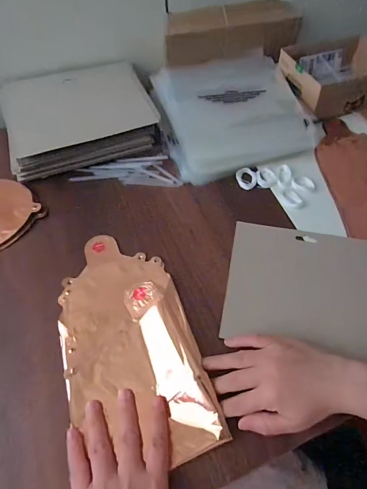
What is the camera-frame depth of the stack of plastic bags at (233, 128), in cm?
53.9
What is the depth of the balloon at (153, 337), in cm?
35.6
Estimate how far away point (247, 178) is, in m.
0.487
